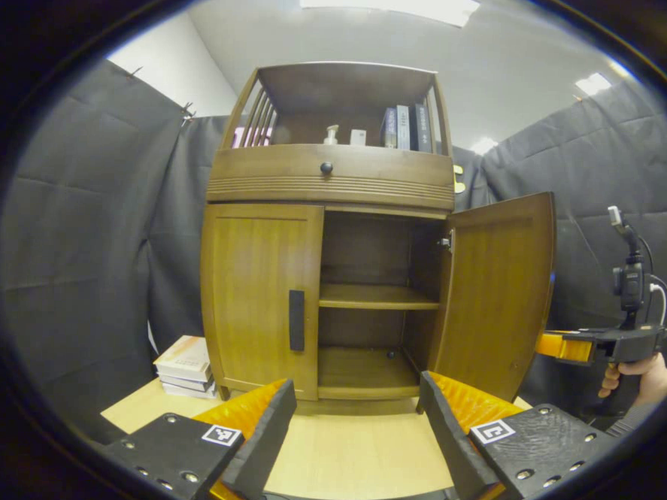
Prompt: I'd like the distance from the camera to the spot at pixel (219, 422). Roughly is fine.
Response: 71 millimetres

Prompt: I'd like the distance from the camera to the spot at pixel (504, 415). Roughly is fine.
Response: 59 millimetres

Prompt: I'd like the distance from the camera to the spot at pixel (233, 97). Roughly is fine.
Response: 667 millimetres

